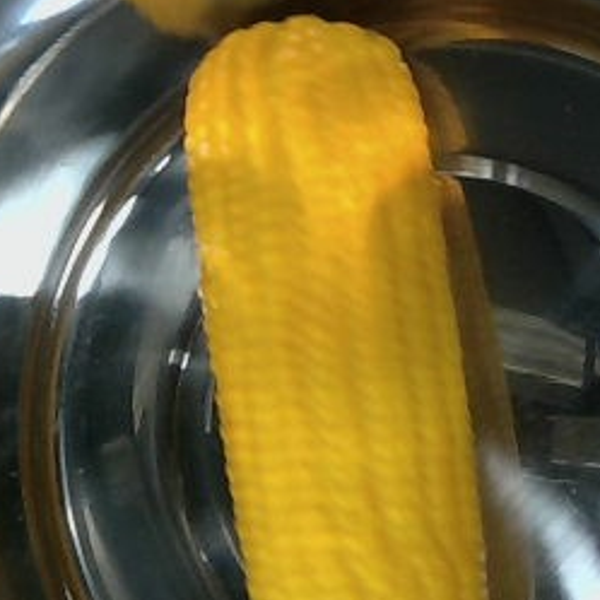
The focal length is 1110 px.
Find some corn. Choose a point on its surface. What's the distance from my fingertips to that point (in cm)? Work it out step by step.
Where the fingertips would meet: at (326, 596), depth ≈ 16.0 cm
Corn: at (326, 287), depth ≈ 20.9 cm
Ahead = object depth - fingertip depth = 20.9 - 16.0 = 4.9 cm
Right of the fingertips ≈ 0.4 cm
Down from the fingertips ≈ -4.0 cm
Straight-line distance = √(ahead² + right² + down²) = √(4.9² + 0.4² + (-4.0)²) = 6.3 cm
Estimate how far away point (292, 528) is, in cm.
21.1
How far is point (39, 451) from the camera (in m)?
0.27
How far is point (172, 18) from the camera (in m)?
0.22
